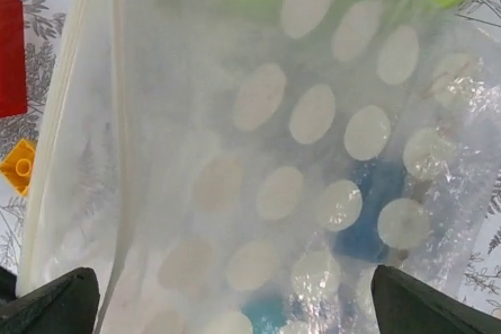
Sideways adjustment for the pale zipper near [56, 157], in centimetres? Left by 4.8 cm
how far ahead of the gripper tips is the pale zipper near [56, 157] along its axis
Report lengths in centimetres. 1.5 cm
